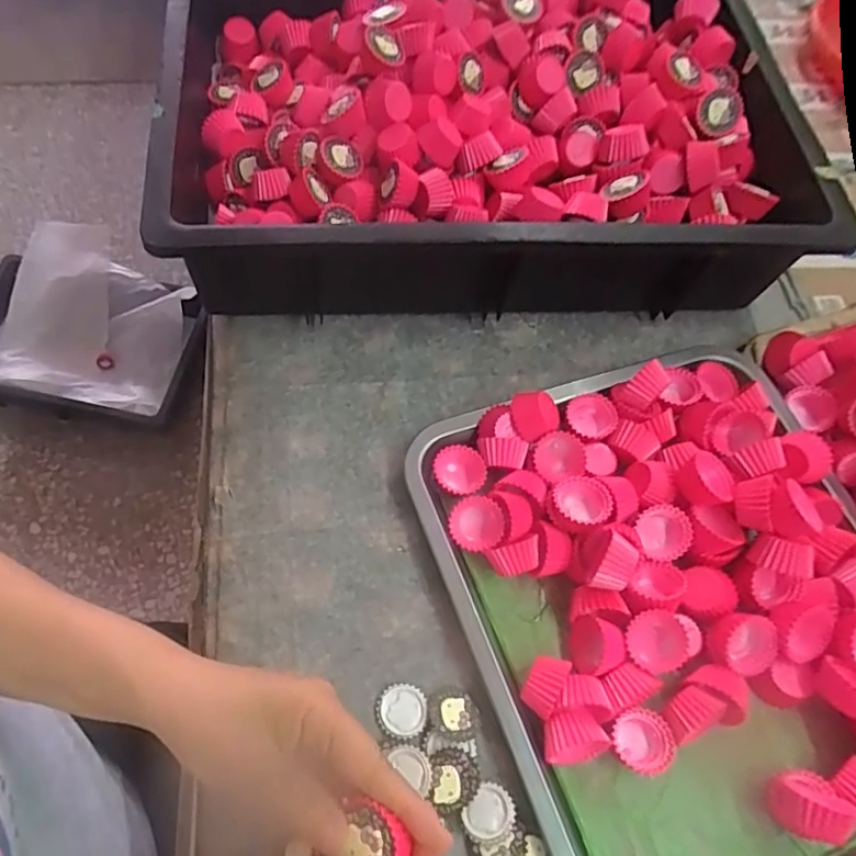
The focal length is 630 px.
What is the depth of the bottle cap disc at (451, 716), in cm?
34.2
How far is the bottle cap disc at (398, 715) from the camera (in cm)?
34.4
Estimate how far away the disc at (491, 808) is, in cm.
32.0
